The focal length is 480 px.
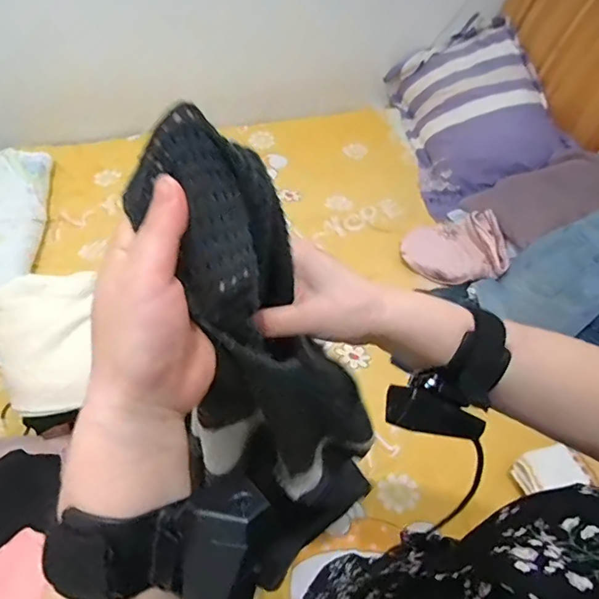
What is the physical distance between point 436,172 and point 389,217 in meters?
0.202

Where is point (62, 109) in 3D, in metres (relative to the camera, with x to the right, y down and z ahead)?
(-0.976, -0.783, 1.979)

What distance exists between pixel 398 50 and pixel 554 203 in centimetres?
93.0

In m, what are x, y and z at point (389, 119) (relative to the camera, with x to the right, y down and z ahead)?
(0.308, -0.617, 1.650)

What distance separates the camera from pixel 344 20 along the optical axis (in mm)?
1606

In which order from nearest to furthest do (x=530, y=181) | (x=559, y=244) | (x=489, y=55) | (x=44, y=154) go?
1. (x=559, y=244)
2. (x=530, y=181)
3. (x=44, y=154)
4. (x=489, y=55)

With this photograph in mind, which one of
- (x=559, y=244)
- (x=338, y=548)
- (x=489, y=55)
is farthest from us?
(x=489, y=55)

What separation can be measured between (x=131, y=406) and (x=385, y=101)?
1723 millimetres

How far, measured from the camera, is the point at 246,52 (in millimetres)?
1850

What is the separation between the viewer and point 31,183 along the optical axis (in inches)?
49.31

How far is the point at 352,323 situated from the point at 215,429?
118mm

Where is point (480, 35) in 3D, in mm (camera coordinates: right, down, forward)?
(569, -827, 1506)

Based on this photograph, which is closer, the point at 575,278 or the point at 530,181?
the point at 575,278

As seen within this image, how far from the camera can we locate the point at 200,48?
1888mm

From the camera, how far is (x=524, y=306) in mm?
1029

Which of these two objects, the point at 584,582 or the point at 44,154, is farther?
the point at 44,154

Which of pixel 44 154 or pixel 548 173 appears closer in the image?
pixel 548 173

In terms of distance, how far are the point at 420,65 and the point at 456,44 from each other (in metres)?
0.128

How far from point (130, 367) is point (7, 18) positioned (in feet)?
6.972

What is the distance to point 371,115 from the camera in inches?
65.53

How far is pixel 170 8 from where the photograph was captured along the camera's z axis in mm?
1791

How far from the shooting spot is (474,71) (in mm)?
1498

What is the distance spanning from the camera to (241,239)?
24.4 cm
